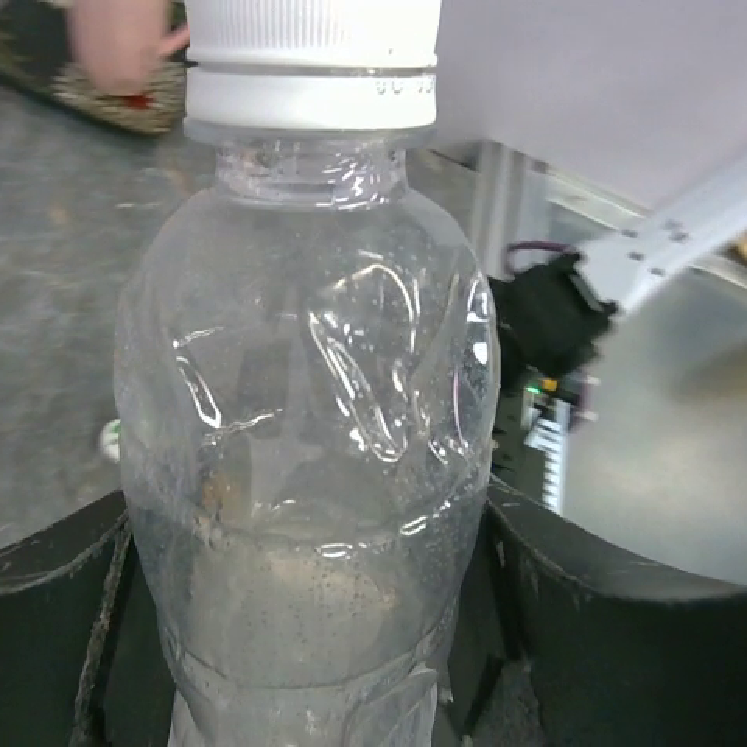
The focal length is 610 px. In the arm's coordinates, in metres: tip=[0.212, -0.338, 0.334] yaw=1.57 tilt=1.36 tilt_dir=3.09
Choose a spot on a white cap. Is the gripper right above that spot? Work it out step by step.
White cap: at (285, 63)
Where the gripper would land: (316, 451)
Offset right in the picture ≈ -0.028 m
Offset up in the picture ≈ 0.005 m
Picture right, in the arm's axes = (cos(yaw), sin(yaw)) = (cos(1.57), sin(1.57)) = (0.001, 1.000)
Picture up, in the arm's axes = (-sin(yaw), cos(yaw)) = (-1.000, 0.001)
Move = offset right * picture right + offset up * picture up = -0.028 * (0.001, 1.000) + 0.005 * (-1.000, 0.001) = (-0.005, -0.028) m
Target = tip + move = (0.212, -0.338) + (-0.005, -0.028) = (0.207, -0.366) m
Length of the move = sqrt((-0.005)^2 + (-0.028)^2) = 0.028 m
Lined up (within 0.02 m)? 0.028 >= 0.02, so no
